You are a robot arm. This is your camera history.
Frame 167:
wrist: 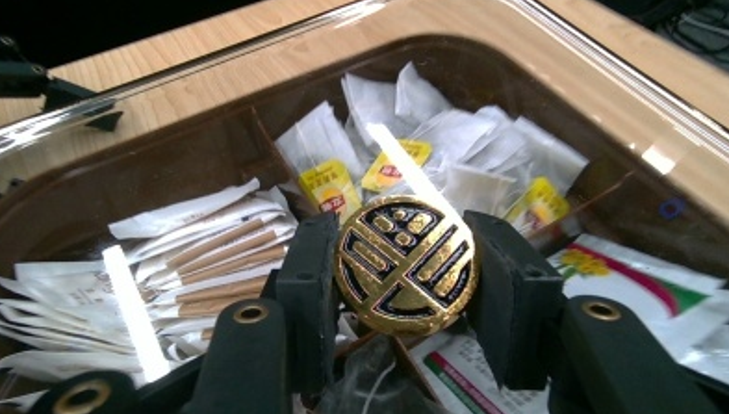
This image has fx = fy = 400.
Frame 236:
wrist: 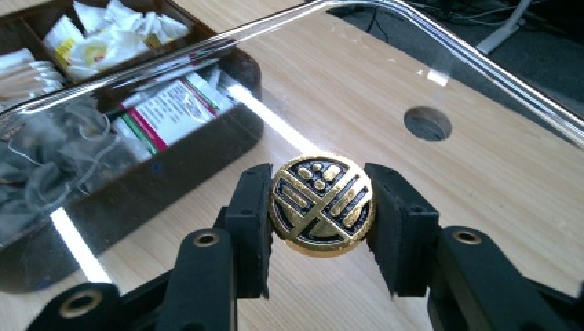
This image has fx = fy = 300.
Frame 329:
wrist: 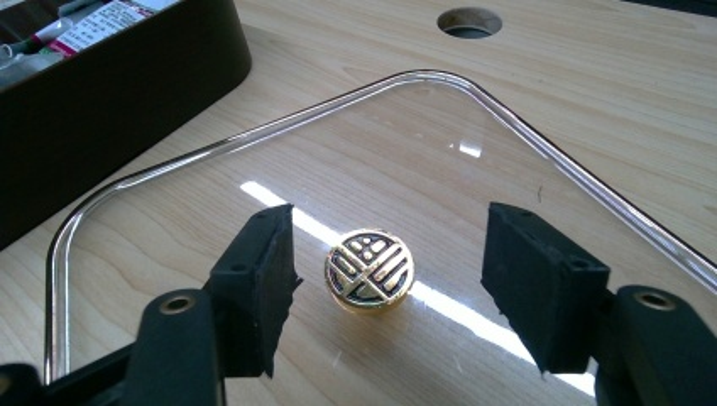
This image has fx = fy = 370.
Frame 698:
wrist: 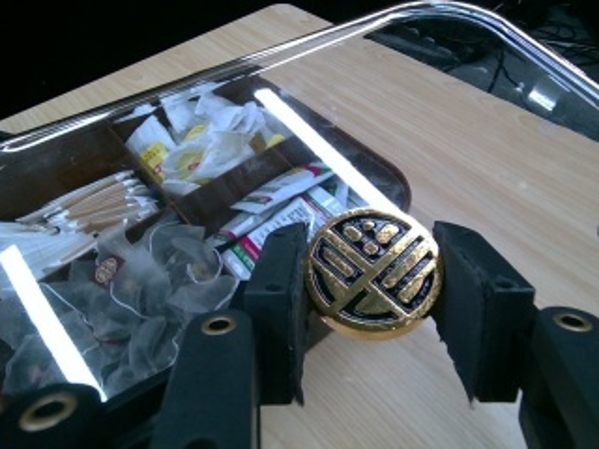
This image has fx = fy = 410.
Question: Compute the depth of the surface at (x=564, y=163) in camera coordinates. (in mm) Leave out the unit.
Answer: 335

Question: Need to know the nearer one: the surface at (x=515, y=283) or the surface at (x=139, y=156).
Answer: surface at (x=515, y=283)

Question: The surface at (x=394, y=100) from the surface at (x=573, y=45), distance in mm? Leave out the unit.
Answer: 1662

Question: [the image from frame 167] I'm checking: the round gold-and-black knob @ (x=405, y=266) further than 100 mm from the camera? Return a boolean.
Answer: False

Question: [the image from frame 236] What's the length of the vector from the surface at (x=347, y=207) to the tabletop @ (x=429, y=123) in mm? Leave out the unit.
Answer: 268

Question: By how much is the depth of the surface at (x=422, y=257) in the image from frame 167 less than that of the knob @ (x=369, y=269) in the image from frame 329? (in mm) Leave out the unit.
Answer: 45

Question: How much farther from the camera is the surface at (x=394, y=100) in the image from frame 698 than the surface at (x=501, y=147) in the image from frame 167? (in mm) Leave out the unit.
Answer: 236

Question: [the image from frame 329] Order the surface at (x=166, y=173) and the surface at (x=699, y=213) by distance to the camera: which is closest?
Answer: surface at (x=699, y=213)

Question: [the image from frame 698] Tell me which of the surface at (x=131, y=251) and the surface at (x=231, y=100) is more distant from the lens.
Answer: surface at (x=231, y=100)

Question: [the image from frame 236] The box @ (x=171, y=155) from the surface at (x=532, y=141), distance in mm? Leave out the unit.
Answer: 344

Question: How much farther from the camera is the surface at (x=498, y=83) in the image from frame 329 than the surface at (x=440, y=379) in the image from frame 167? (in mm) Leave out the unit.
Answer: 84

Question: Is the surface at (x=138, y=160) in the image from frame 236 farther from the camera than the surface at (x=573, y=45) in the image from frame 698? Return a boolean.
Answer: False

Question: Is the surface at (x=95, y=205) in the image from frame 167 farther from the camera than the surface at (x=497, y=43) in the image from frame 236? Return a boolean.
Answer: False

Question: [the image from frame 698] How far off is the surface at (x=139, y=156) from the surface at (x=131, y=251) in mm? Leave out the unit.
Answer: 124

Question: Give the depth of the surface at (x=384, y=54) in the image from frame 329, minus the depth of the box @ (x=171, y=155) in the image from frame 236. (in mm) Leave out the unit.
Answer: 56

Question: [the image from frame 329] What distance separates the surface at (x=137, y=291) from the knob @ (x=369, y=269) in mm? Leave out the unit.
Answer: 111

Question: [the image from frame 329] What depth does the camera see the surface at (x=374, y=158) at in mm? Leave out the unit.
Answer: 206

